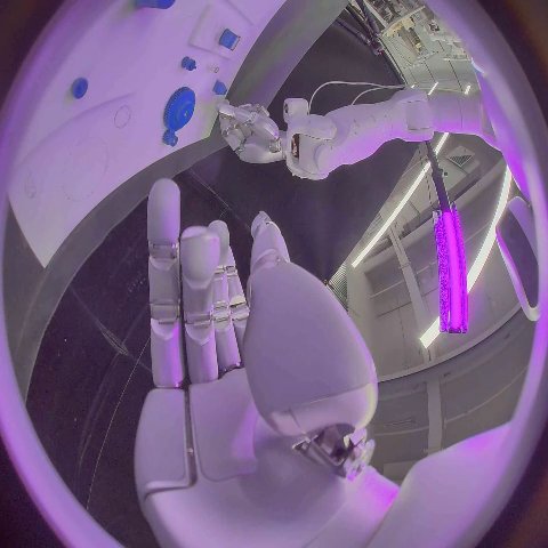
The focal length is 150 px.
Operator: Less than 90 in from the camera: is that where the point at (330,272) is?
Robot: Yep.
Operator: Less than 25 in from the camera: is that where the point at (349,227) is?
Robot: Nope.
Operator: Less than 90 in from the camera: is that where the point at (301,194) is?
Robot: Yep.
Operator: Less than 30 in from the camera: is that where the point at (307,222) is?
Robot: Nope.
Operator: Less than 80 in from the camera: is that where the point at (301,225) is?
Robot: Yep.
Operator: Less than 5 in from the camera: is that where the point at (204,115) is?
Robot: Nope.
